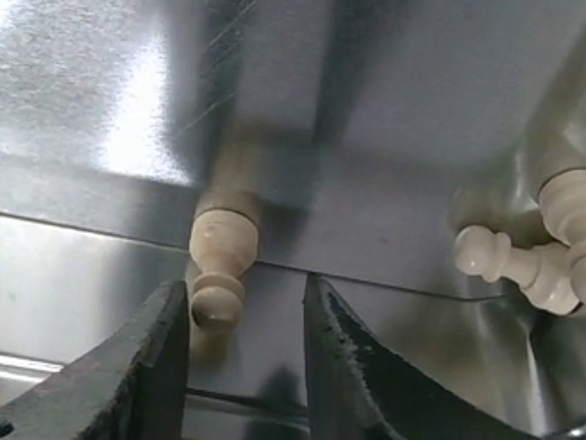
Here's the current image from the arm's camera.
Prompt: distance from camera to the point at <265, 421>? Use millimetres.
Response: Roughly 153 millimetres from the viewpoint.

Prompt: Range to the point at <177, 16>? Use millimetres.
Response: Estimated at 128 millimetres.

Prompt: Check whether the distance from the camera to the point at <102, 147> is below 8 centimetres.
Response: no

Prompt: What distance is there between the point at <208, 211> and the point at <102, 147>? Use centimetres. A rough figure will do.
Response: Just about 3 centimetres.

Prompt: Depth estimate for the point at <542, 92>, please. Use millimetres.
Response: 136 millimetres, roughly.

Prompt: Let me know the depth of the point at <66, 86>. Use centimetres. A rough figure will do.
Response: I'd estimate 14 centimetres.

